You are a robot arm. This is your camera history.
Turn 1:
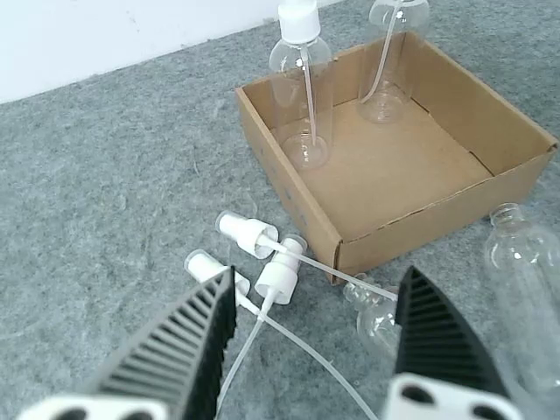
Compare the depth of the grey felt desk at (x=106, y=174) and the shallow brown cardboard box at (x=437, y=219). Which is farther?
the grey felt desk

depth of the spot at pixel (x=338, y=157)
316 millimetres

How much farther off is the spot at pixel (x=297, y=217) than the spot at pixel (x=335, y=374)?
50 millimetres

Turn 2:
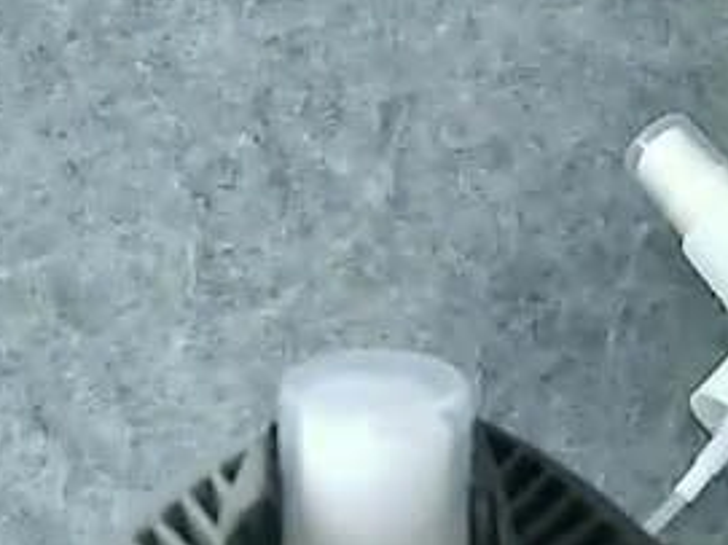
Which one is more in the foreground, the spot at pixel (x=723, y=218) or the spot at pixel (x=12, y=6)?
the spot at pixel (x=723, y=218)

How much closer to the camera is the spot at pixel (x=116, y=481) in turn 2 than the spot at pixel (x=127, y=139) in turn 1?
83 millimetres

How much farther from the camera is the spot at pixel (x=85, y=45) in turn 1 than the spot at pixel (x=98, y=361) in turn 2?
128 millimetres

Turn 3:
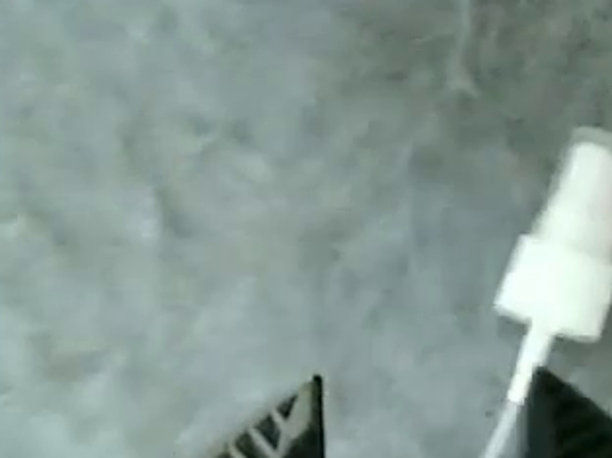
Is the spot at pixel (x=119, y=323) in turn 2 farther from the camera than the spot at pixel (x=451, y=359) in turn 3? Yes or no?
yes

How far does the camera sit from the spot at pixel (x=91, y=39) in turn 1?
395 millimetres

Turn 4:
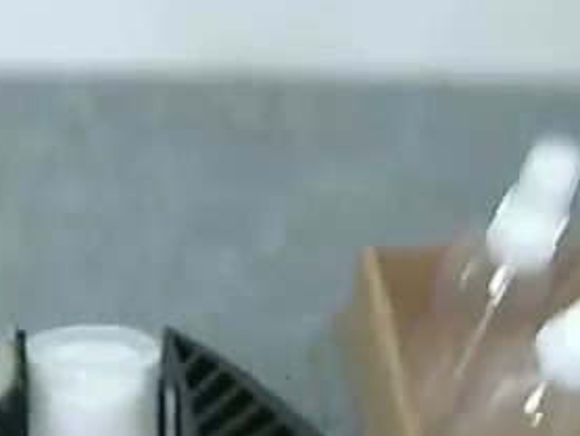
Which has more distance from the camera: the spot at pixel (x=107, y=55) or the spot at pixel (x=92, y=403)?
the spot at pixel (x=107, y=55)

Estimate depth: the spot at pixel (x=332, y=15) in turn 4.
659 millimetres

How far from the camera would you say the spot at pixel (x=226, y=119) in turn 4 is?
613 millimetres

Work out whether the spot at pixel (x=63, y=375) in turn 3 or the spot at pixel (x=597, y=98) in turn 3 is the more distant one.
the spot at pixel (x=63, y=375) in turn 3

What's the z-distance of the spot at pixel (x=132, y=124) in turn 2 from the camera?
284 millimetres

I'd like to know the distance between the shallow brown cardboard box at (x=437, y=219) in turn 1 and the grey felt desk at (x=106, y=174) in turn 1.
253 millimetres

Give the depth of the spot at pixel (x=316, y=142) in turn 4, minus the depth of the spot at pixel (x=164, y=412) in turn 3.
396 millimetres

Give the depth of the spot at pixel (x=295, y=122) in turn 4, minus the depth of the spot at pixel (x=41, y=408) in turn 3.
397 millimetres

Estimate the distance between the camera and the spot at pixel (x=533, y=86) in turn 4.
678 millimetres

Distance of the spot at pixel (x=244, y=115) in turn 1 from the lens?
300 millimetres

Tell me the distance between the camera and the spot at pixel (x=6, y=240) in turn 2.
280 millimetres

